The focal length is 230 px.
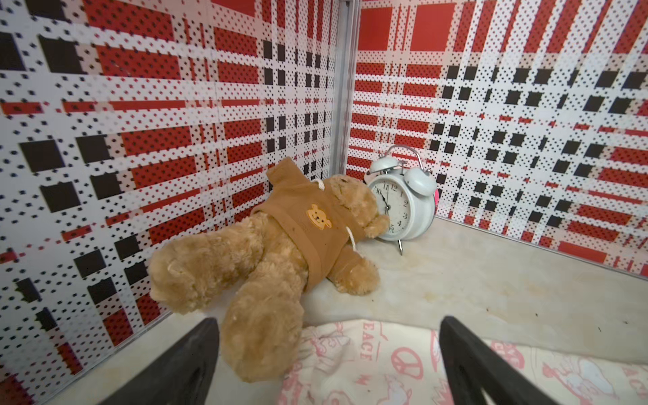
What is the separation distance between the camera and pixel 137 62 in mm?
217

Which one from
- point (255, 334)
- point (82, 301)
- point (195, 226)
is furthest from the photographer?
point (195, 226)

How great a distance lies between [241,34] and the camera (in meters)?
0.300

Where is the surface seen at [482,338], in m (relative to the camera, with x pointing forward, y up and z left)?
(0.255, -0.146, -0.175)

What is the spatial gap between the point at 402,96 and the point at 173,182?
464 millimetres

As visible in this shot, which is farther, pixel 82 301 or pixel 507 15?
pixel 507 15

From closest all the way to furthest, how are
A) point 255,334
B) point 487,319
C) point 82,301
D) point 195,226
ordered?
point 255,334
point 82,301
point 487,319
point 195,226

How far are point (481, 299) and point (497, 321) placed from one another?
3.3 centimetres

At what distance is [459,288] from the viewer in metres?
0.323

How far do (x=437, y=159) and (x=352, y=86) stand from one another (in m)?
0.254

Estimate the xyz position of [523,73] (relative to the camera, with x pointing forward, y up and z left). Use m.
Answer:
(0.401, 0.210, -0.347)

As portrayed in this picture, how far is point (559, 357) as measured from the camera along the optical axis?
0.242 metres

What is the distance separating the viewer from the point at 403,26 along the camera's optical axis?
1.504 ft

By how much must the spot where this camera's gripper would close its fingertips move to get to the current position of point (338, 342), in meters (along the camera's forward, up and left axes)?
(0.143, -0.089, -0.011)

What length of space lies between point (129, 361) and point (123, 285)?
8.3 cm

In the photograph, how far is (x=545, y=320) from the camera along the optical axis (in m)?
0.285

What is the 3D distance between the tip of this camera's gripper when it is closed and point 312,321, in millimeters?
184

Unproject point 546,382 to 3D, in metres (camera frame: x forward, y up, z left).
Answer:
(0.219, -0.165, -0.212)

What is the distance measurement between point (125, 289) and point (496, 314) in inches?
17.64

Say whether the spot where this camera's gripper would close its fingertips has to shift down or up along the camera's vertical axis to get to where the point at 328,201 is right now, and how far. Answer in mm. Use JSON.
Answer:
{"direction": "up", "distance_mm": 49}

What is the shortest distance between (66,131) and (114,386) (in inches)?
8.10

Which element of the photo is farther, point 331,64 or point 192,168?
point 331,64

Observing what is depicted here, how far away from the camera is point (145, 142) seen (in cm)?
24.0

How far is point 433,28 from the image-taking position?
437 millimetres

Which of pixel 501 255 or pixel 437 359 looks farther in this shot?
pixel 501 255

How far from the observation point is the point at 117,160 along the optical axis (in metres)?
0.224

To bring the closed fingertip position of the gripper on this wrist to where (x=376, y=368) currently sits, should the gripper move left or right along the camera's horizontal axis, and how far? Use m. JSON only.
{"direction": "right", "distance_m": 0.047}
